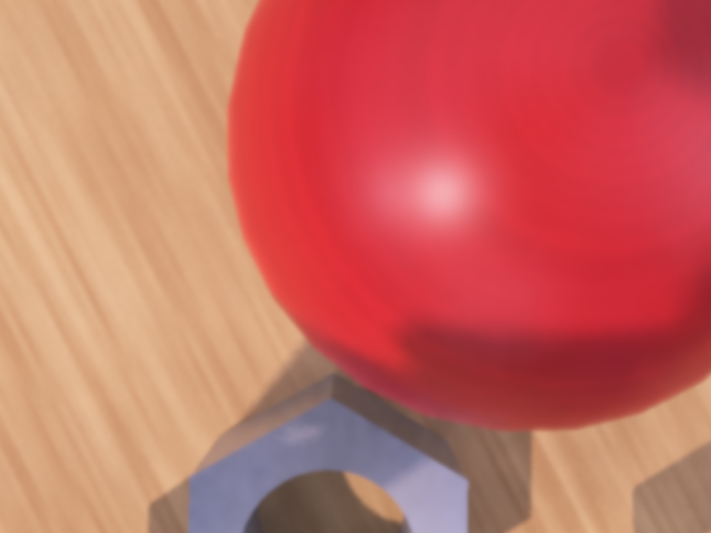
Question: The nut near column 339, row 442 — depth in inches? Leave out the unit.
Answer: 3.7

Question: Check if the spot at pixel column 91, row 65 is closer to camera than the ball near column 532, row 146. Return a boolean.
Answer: false

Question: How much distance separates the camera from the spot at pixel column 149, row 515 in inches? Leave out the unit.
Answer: 4.5

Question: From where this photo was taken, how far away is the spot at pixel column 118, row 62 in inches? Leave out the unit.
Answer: 4.4

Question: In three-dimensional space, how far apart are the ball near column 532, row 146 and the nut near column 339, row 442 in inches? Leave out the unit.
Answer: 2.3

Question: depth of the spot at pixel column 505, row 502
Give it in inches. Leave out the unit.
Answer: 4.5

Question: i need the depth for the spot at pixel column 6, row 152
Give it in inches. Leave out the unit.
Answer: 4.4

